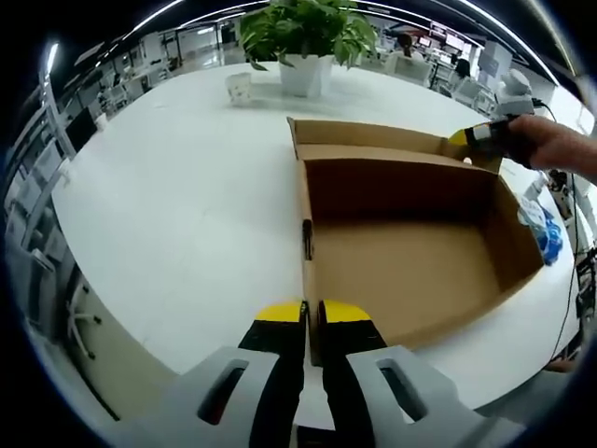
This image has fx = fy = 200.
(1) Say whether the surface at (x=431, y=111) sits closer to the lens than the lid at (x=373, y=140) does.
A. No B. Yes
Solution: A. No
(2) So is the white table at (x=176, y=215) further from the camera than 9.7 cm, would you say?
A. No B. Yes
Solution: B. Yes
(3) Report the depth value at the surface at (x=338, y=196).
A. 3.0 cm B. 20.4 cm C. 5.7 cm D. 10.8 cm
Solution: B. 20.4 cm
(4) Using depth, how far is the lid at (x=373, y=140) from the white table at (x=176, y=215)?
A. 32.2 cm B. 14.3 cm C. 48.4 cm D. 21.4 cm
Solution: A. 32.2 cm
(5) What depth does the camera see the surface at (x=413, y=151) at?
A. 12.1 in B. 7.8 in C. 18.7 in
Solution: A. 12.1 in
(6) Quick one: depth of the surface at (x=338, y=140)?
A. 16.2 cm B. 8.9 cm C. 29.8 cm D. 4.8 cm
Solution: C. 29.8 cm
